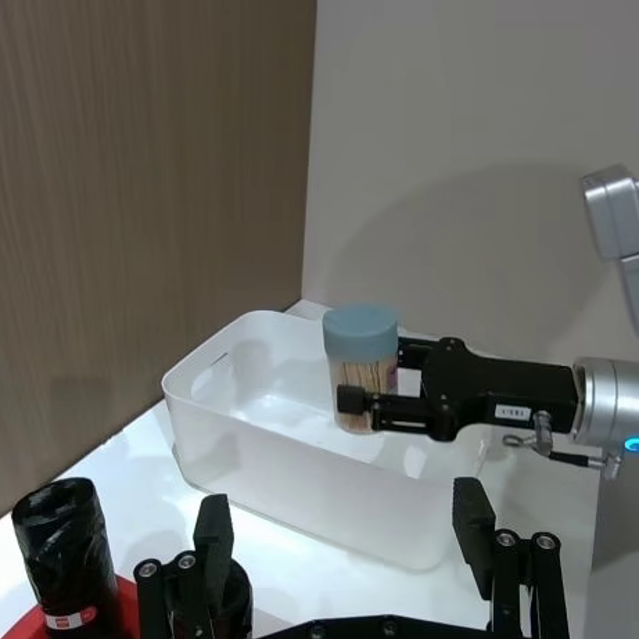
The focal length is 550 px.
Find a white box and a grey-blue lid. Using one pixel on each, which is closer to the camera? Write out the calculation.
White box: at (259, 440), depth ≈ 46.9 cm
Grey-blue lid: at (359, 331), depth ≈ 34.7 cm
Comparison: 34.7 < 46.9
Closer: grey-blue lid
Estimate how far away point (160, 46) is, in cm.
52.0
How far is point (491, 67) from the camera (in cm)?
66.7
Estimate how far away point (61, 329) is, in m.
0.511
